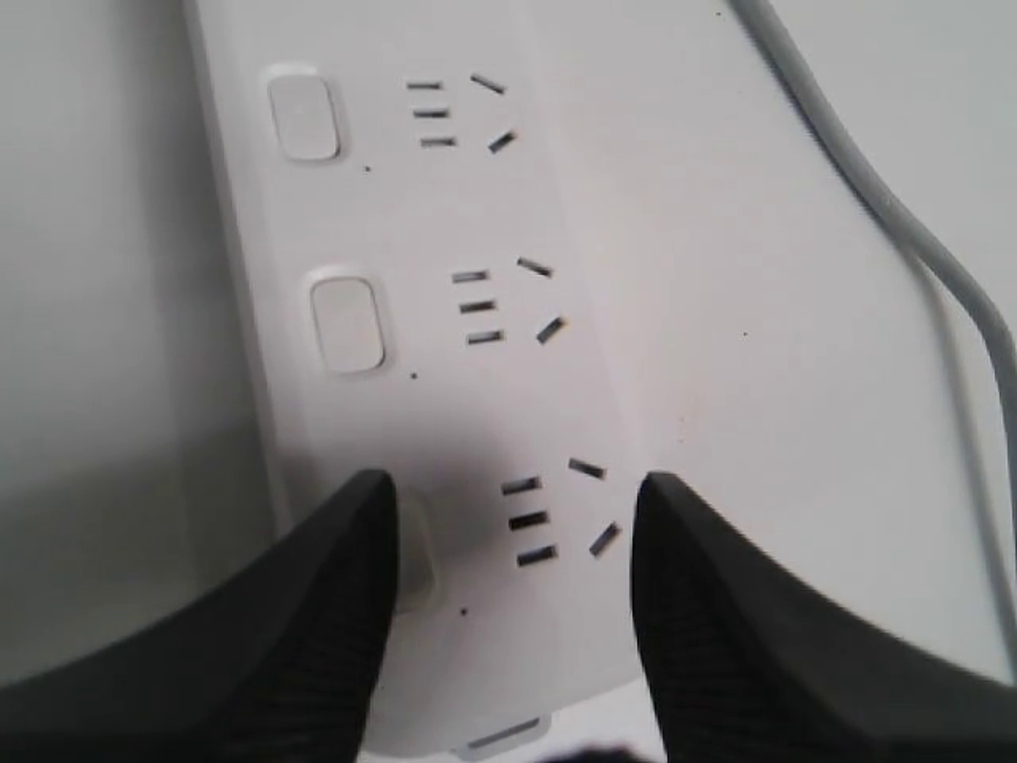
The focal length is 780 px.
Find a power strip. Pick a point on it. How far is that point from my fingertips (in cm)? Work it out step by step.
Where the fingertips would meet: pixel (518, 568), depth ≈ 12.0 cm
Power strip: pixel (425, 348), depth ≈ 15.1 cm
Forward = object depth − fingertip depth = 15.1 − 12.0 = 3.1 cm
Right of the fingertips ≈ -1.8 cm
Down from the fingertips ≈ -3.4 cm
Total distance = √(forward² + right² + down²) = √(3.1² + (-1.8)² + (-3.4)²) = 4.9 cm
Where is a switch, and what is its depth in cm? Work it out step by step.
Pixel: (344, 305)
Edge pixels: (339, 279), (356, 371)
Apparent span = √((356 − 339)² + (371 − 279)²) = 94 px
Actual span ≈ 1.8 cm
Depth = focal length × actual span / apparent span = 780 × 1.8 / 94 = 14.9 cm
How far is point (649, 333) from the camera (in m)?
0.205
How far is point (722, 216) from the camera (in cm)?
22.5
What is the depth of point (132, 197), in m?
0.167
